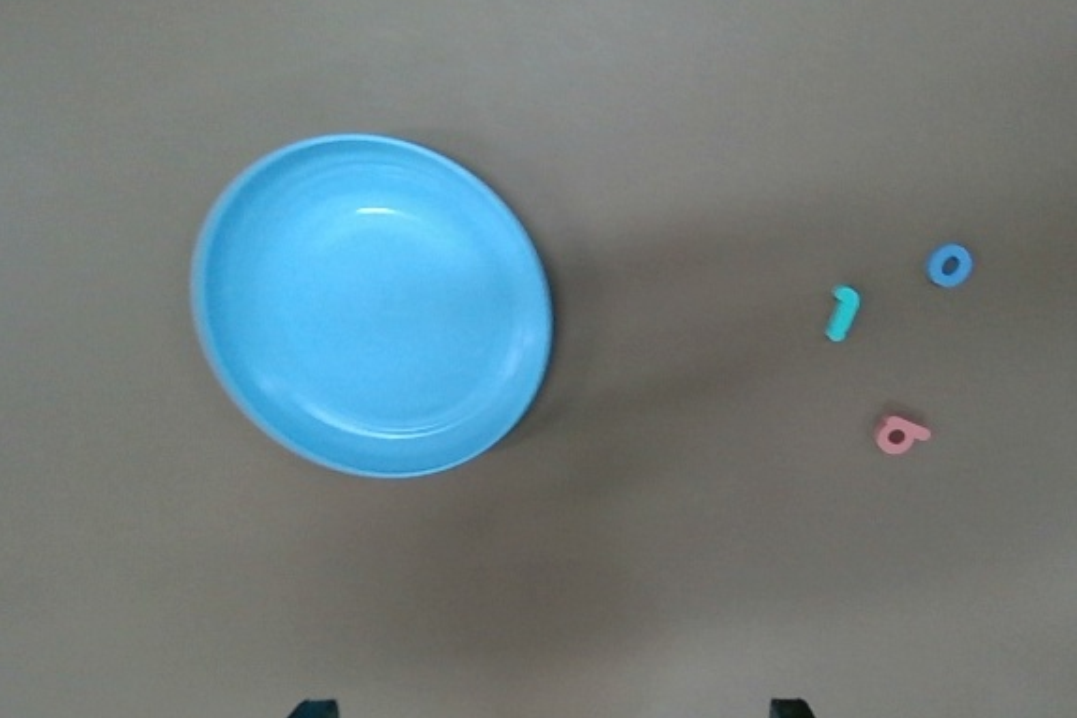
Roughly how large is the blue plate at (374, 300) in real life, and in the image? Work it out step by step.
Actual size ≈ 19.7 cm
Opposite edges: (194, 305), (548, 305)
Size in pixels = 548 − 194 = 354 px
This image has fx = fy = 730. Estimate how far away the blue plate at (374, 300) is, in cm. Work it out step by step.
Depth = focal length × actual size / size in pixels = 730 × 19.7 / 354 = 40.6 cm
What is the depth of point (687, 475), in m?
0.485
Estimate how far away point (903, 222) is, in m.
0.424
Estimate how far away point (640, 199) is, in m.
0.414
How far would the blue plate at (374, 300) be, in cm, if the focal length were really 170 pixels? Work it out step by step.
Depth = focal length × actual size / size in pixels = 170 × 19.7 / 354 = 9.5 cm
